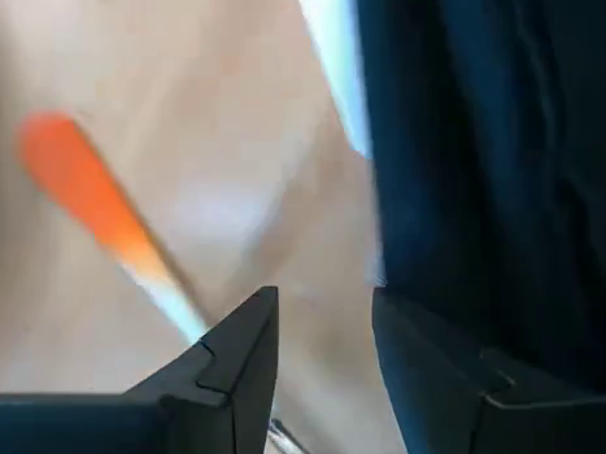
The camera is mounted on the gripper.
the orange-handled utensil near <94, 195> → the spot at <510, 160> length ... 5 inches
the orange-handled utensil near <94, 195> camera depth ... 5 inches
the spot at <589, 266> depth (from camera) ... 4 inches
measured distance the spot at <82, 391> to the spot at <262, 292> ... 3 inches
the spot at <262, 292> distance to camera ... 4 inches
